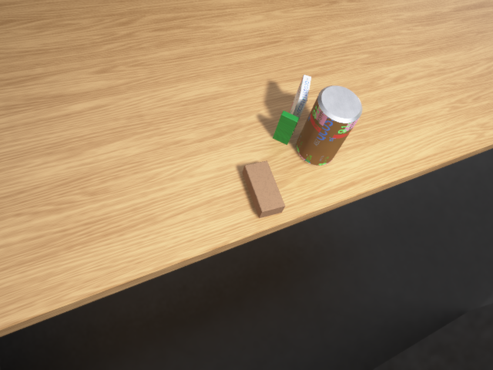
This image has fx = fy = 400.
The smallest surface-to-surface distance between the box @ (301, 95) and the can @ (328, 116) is 12 mm.
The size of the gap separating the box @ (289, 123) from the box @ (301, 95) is 11 mm.
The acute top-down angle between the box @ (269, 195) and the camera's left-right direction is 71 deg.
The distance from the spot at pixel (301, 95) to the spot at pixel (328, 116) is 71 mm.
